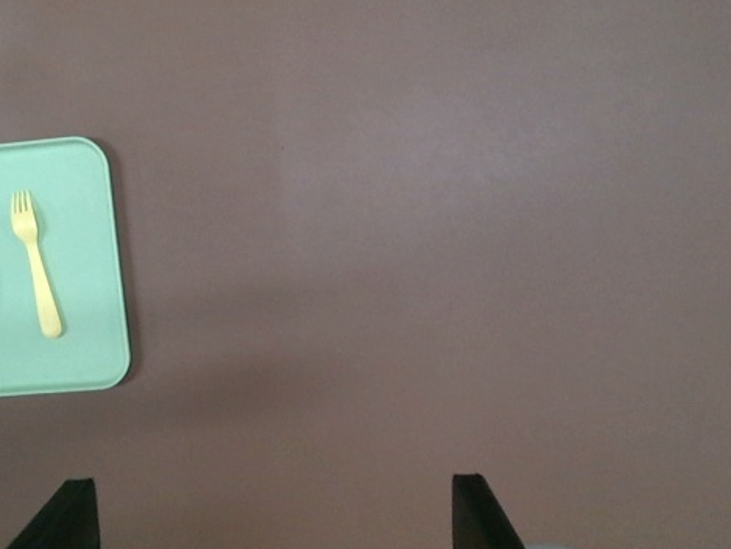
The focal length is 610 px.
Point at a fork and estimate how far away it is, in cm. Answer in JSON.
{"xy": [22, 211], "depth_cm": 63.1}
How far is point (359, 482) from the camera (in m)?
0.641
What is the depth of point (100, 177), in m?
0.625
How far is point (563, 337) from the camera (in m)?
0.615
